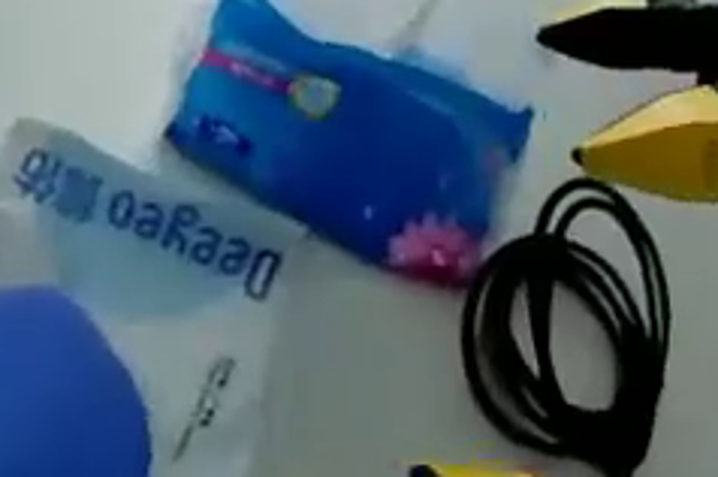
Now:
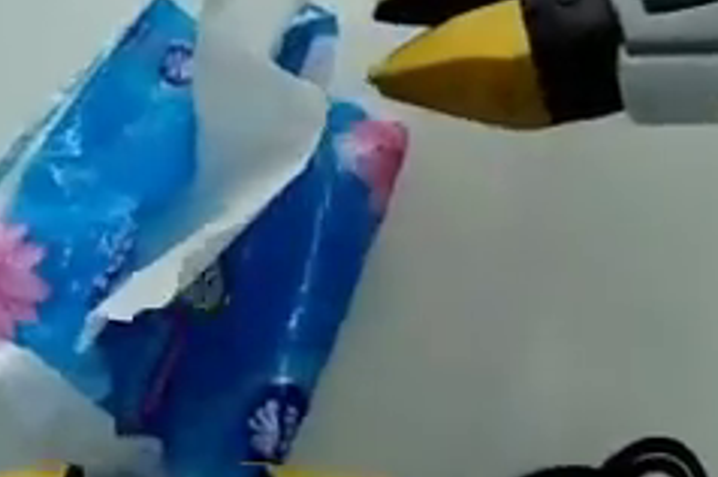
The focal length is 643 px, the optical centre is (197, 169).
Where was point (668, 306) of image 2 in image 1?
hidden
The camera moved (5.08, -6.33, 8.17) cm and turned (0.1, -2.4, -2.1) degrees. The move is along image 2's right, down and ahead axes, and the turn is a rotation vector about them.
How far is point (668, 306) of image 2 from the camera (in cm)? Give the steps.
Same point in image 1: hidden, so can't triangulate
Depth by eye ≈ 21.6 cm
